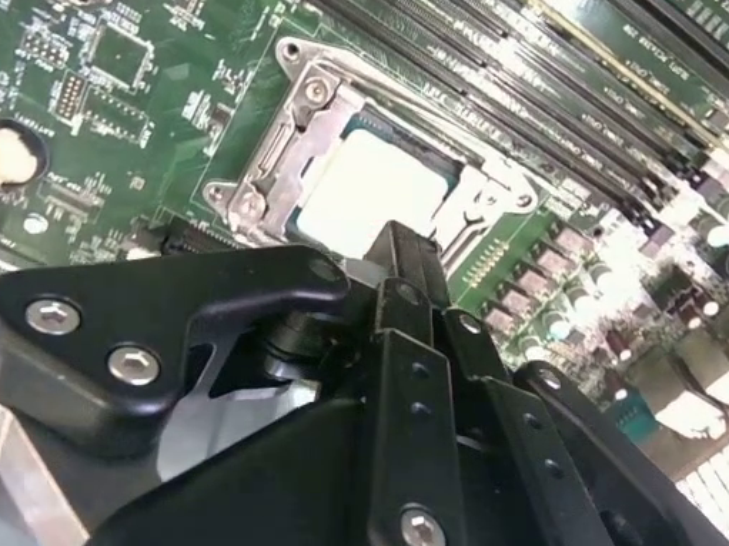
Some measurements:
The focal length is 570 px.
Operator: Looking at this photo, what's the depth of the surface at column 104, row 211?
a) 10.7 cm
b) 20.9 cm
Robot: b)
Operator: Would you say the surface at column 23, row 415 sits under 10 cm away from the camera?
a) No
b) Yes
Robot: b)
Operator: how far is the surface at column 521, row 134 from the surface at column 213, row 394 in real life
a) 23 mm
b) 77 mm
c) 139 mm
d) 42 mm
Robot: c)
